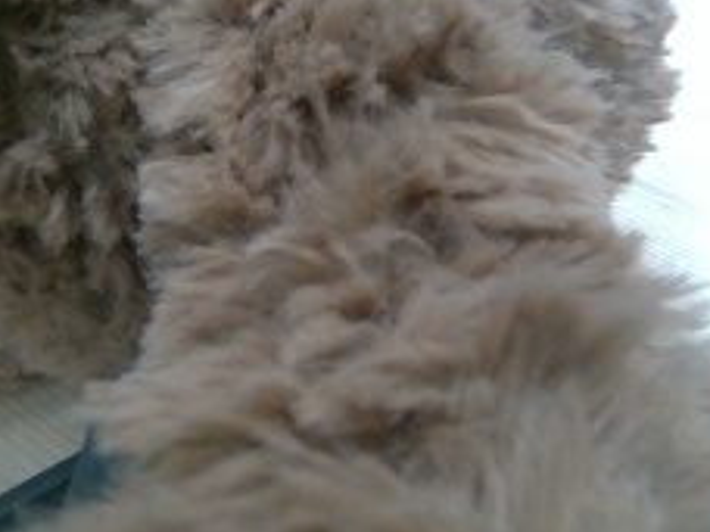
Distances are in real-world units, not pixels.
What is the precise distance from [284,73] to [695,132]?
0.221m

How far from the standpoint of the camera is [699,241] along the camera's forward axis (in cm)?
20.9

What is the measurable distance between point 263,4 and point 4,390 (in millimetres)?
112

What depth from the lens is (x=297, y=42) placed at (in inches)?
3.18

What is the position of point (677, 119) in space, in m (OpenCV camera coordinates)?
(0.120, -0.055, 0.260)

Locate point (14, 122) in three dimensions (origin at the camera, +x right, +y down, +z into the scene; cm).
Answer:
(-4.9, -2.1, 9.4)

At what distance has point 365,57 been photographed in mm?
81

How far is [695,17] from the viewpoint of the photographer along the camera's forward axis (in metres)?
0.331

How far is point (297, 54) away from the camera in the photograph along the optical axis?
0.265ft

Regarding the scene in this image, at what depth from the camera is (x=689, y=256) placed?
0.204m

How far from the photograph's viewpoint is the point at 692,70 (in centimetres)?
29.0

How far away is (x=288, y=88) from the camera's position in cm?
8.1

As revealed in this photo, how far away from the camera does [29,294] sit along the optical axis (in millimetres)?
104

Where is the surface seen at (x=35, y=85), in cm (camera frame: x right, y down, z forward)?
(-4.5, -2.6, 9.1)
